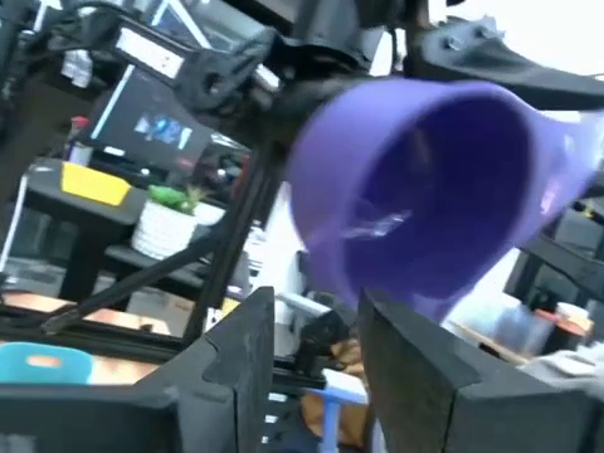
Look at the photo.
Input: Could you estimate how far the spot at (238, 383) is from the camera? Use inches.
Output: 2.3in or so.
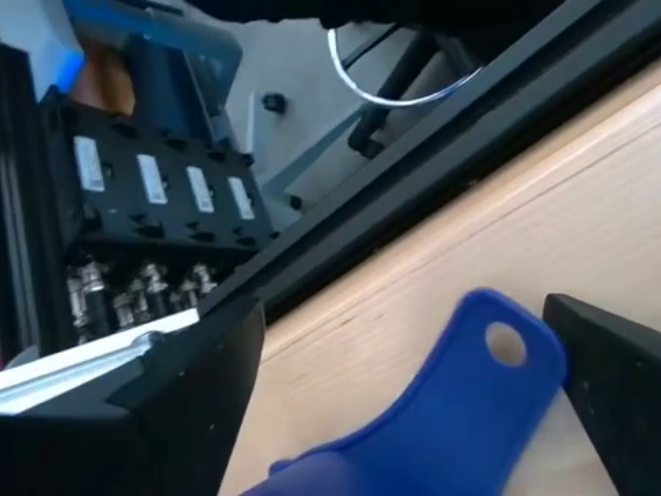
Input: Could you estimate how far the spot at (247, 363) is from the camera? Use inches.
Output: 3.8in or so.
